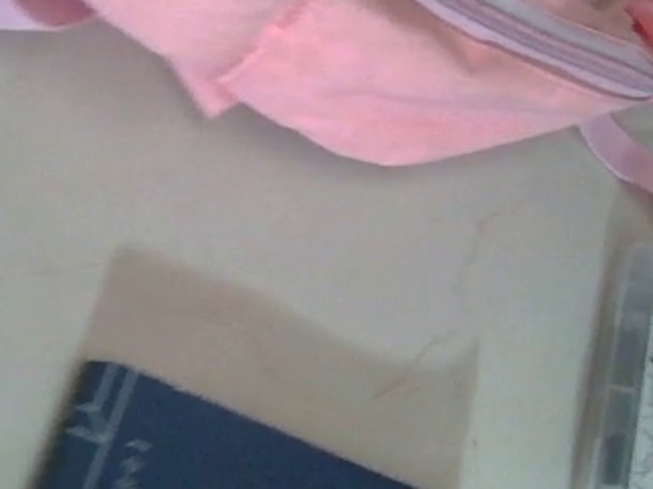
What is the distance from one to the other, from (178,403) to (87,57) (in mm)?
95

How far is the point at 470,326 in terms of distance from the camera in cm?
27.8

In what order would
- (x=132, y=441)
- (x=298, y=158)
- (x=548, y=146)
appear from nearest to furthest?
(x=132, y=441) < (x=298, y=158) < (x=548, y=146)

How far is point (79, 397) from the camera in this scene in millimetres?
187

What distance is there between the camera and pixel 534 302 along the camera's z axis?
0.301 metres

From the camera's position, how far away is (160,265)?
212 millimetres

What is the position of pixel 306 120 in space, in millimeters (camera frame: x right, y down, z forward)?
(-6, -36, 226)

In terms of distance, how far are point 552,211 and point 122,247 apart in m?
0.182

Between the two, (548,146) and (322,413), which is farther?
(548,146)

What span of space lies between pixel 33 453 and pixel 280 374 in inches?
2.84

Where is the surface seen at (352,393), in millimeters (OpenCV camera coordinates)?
(7, 44, 242)

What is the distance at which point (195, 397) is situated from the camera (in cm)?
20.2

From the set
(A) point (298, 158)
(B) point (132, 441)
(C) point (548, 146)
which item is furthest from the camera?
(C) point (548, 146)

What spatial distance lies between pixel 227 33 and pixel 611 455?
0.663 feet

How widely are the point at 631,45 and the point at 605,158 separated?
3.69 inches

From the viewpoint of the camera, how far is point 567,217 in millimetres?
324

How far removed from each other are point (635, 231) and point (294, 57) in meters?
0.209

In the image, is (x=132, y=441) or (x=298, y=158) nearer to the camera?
(x=132, y=441)

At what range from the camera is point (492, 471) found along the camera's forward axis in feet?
0.886

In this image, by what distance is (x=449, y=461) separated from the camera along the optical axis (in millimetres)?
259

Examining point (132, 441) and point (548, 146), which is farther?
point (548, 146)

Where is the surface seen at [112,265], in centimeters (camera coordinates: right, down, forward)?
(-5.6, 0.5, 20.3)

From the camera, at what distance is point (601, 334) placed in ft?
1.050
